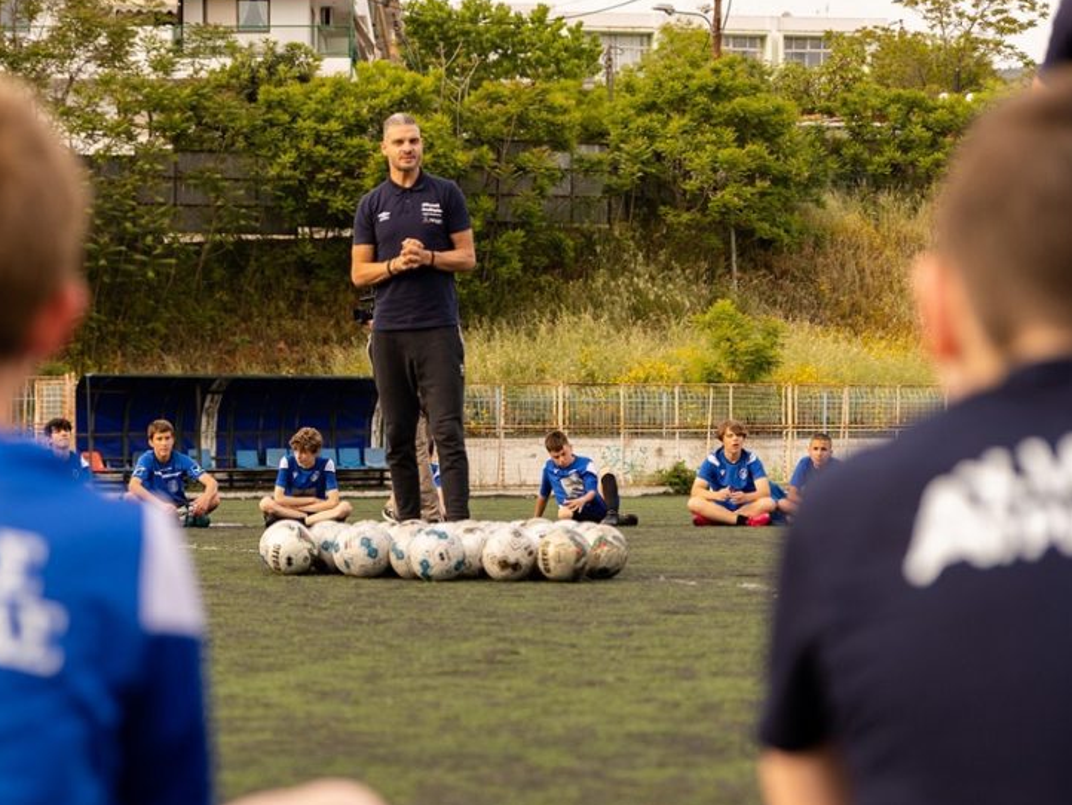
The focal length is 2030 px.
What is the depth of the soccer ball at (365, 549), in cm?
1092.2
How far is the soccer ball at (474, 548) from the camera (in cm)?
1064.1
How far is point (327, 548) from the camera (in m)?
11.148
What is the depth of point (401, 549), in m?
10.719
